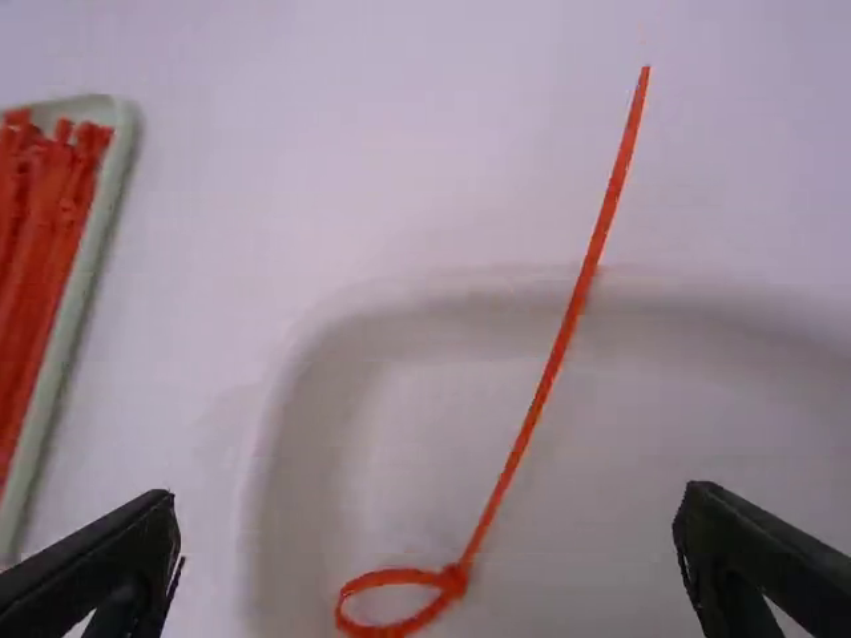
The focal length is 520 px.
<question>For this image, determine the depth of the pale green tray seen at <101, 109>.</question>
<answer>12.3 inches</answer>
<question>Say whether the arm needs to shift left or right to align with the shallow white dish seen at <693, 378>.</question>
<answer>Right</answer>
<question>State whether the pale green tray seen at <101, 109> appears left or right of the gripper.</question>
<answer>Left</answer>
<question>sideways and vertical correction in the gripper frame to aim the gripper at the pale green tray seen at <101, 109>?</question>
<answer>Left: 7.9 inches and up: 2.1 inches</answer>
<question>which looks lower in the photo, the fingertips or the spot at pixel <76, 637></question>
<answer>The spot at pixel <76, 637></answer>
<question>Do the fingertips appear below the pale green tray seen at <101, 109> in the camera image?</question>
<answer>Yes</answer>
